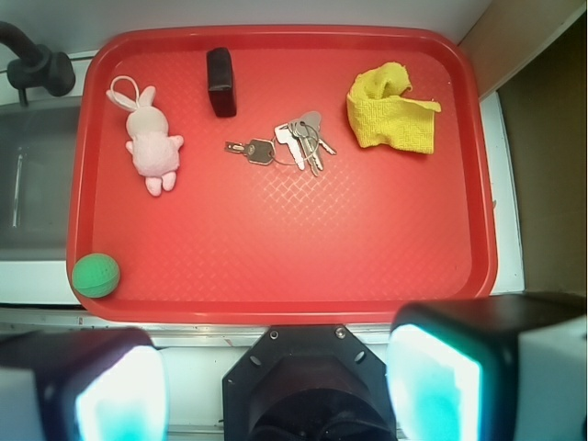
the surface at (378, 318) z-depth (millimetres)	281
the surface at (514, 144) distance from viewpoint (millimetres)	330
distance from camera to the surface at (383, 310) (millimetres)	283
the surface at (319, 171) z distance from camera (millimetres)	306
